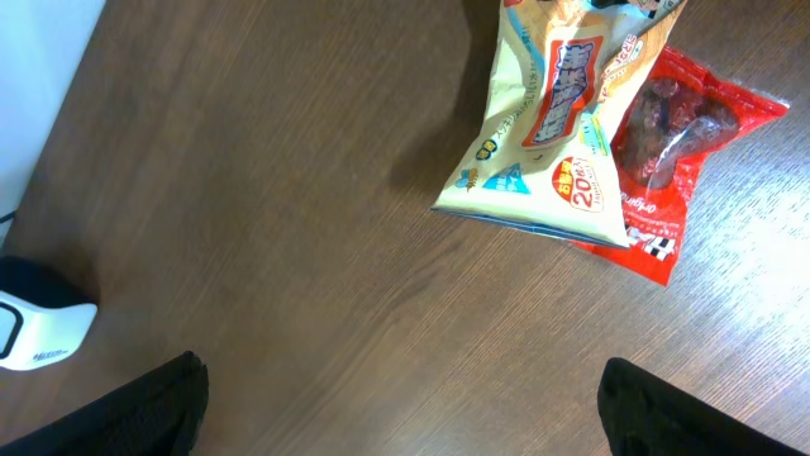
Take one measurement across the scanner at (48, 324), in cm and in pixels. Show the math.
True size ≈ 10.4 cm
Opposite edges: (48, 270), (48, 364)
Size in the image = 364 − 270 = 94 px
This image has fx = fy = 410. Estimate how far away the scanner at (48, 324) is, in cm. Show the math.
Depth = focal length × true size ÷ size in the image = 410 × 10.4 ÷ 94 = 45.4 cm
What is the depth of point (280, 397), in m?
0.44
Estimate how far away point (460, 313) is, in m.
0.39
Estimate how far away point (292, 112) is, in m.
0.39
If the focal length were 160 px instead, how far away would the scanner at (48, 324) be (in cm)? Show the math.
Depth = focal length × true size ÷ size in the image = 160 × 10.4 ÷ 94 = 17.7 cm
